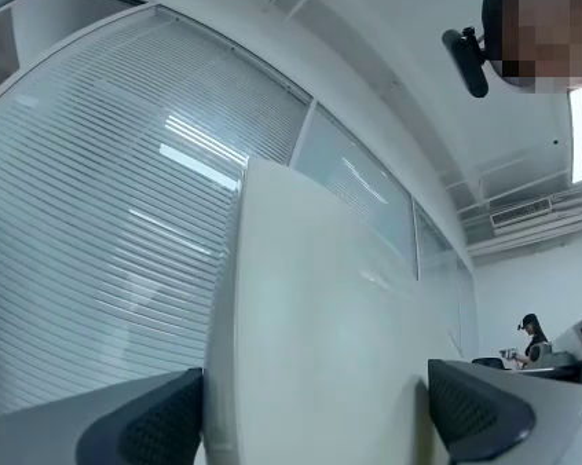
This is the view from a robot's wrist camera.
Checking the spot at pixel (x=438, y=306) against the spot at pixel (x=197, y=134), the one with less depth is the spot at pixel (x=197, y=134).
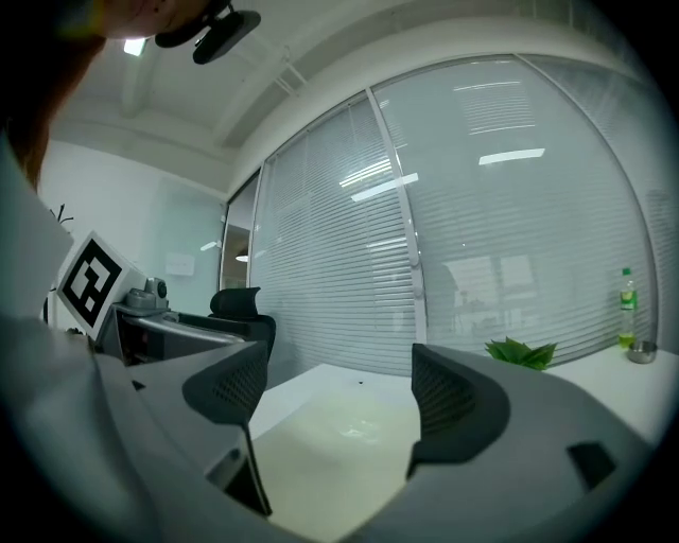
Checking the spot at pixel (x=324, y=190) against the spot at pixel (x=476, y=219), the one with less depth is the spot at pixel (x=476, y=219).
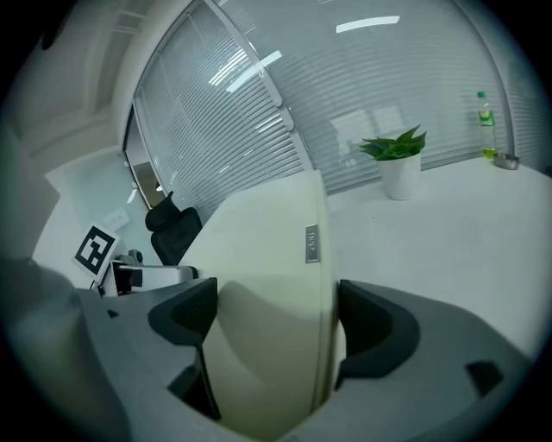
Checking the spot at pixel (x=341, y=231) against the spot at pixel (x=354, y=110), the one with less depth is the spot at pixel (x=341, y=231).
